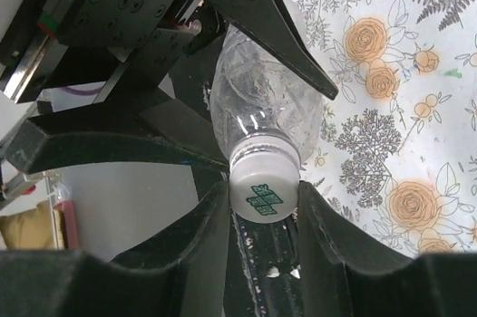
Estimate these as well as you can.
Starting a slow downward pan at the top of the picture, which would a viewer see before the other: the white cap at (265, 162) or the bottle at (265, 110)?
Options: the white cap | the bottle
the bottle
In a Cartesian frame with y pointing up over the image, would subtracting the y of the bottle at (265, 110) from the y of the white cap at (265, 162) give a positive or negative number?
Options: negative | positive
negative
